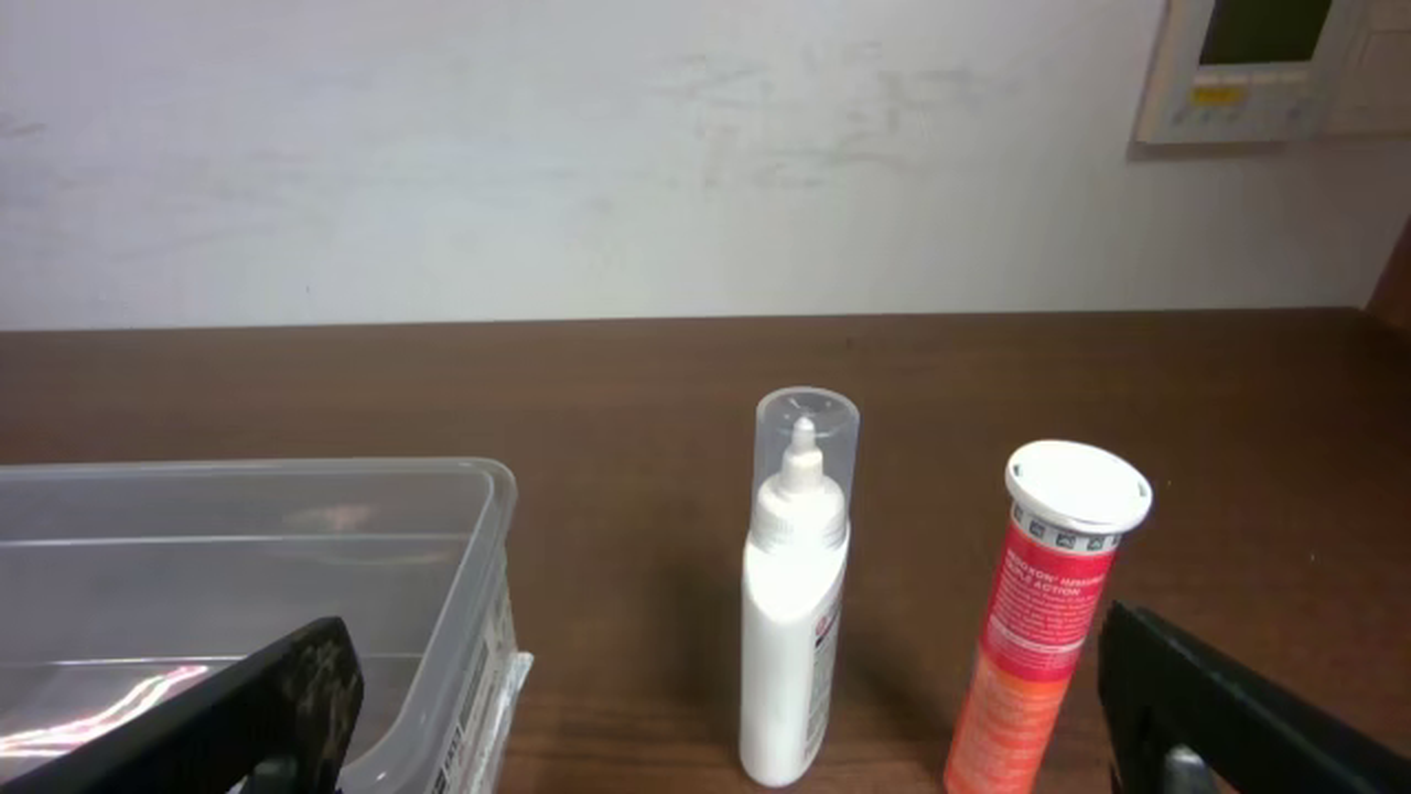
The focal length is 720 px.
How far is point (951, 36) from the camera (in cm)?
51.4
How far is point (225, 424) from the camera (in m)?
0.490
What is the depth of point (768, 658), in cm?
22.0
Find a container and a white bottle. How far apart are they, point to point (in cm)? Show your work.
Container: pixel (173, 561), depth ≈ 28.1 cm
White bottle: pixel (796, 548), depth ≈ 21.6 cm
Difference in the image plane ≈ 23.9 cm
Depth difference = 28.1 − 21.6 = 6.5 cm
Total distance = √(difference in the image plane² + depth difference²) = √(23.9² + 6.5²) = 24.8 cm
